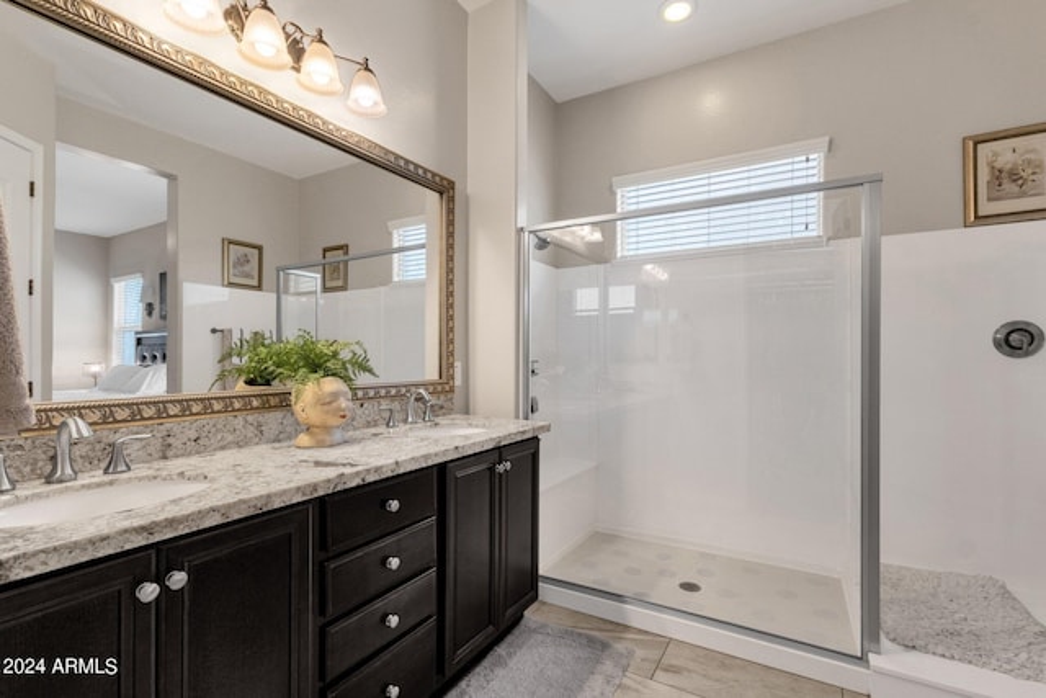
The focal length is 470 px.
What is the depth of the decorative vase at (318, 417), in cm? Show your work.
Edges: (322, 377), (322, 447)
Real size ≈ 21.6 cm
Apparent size = 447 − 377 = 70 px
Distance = focal length × real size ÷ apparent size = 470 × 21.6 ÷ 70 = 145.0 cm
